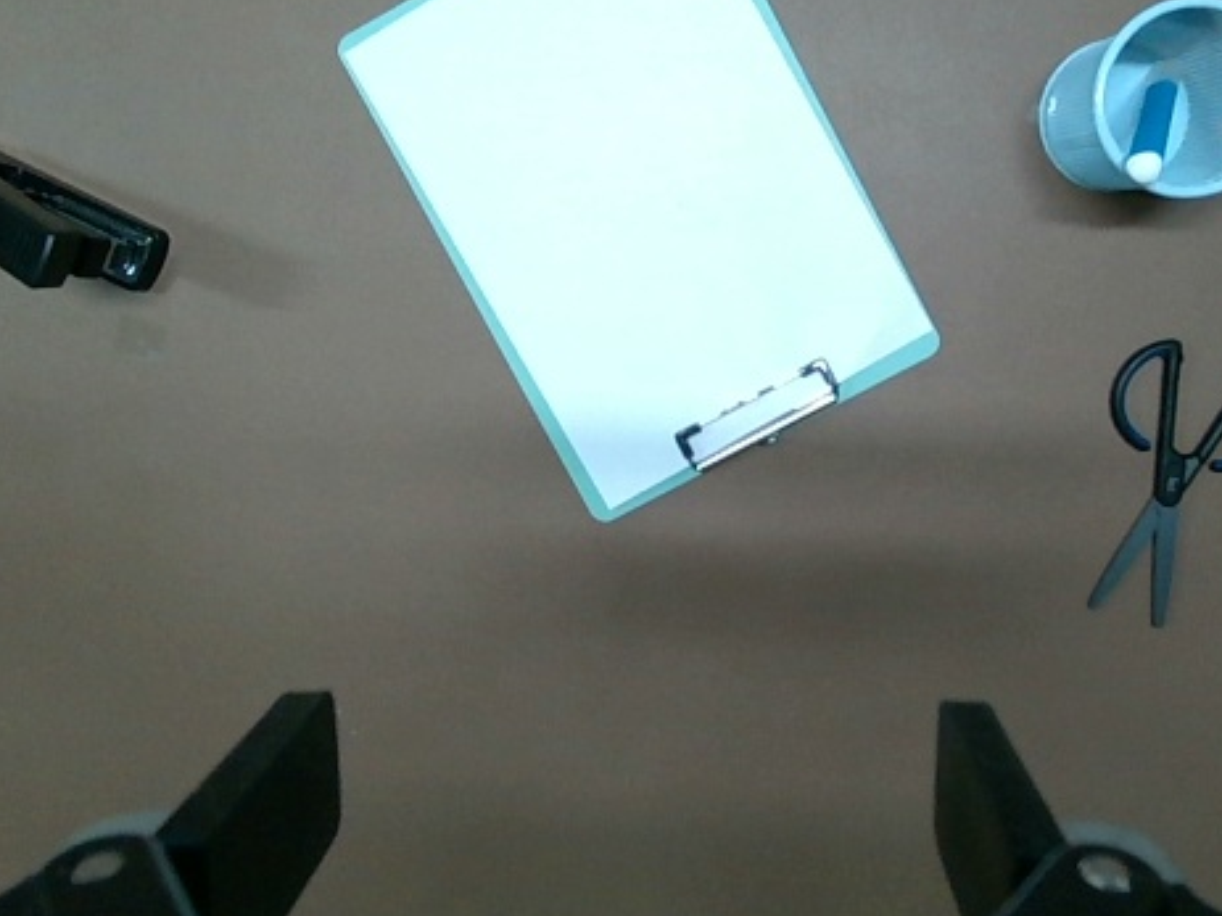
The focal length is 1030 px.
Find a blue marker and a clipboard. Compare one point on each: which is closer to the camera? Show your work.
Blue marker: pixel (1144, 164), depth ~ 44.7 cm
Clipboard: pixel (597, 112), depth ~ 56.5 cm
Comparison: 44.7 < 56.5
Closer: blue marker
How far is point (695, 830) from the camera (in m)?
0.610
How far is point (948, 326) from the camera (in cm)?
57.1
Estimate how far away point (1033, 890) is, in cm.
10.4
